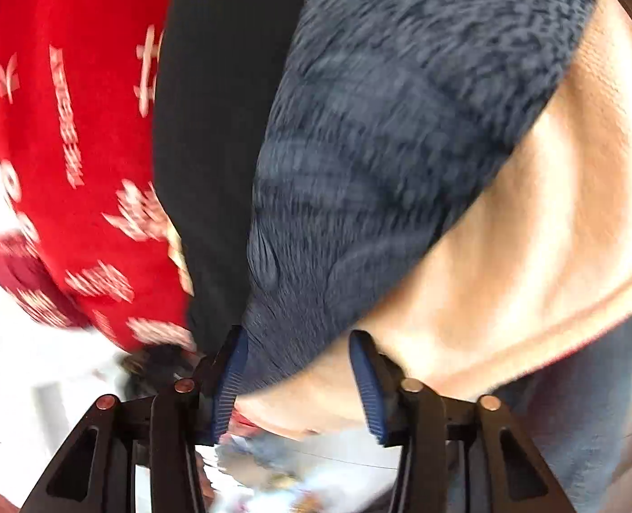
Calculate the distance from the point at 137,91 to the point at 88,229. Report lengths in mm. about 396mm
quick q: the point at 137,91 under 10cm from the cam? no
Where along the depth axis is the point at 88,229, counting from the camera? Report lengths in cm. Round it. about 51cm
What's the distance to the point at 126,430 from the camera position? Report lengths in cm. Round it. about 5cm
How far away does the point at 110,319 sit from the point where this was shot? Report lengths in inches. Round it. about 38in
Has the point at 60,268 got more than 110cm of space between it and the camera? no
